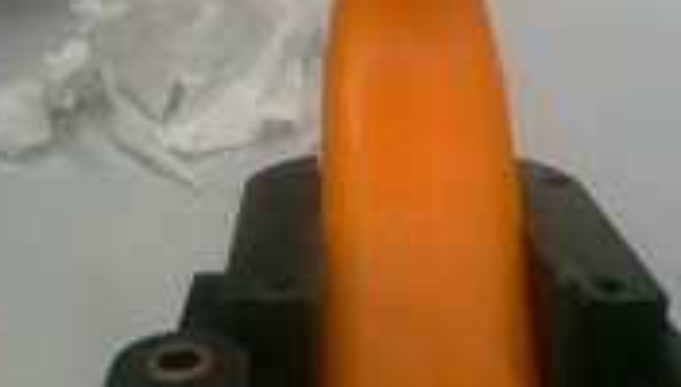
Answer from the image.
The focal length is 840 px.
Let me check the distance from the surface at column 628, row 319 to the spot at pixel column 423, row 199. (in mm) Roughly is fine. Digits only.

24

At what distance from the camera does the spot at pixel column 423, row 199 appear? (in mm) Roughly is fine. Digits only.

88

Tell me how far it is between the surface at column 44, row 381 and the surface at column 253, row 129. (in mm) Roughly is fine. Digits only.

111

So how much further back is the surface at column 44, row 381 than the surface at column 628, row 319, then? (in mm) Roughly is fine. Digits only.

176

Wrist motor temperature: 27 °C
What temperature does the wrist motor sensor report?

The wrist motor sensor reports a temperature of 27 °C.

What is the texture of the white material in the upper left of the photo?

The white material appears crumpled and wrinkled.

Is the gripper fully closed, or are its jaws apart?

The jaws of the gripper are apart, so it is not fully closed.

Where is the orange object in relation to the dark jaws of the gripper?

Between the two jaws

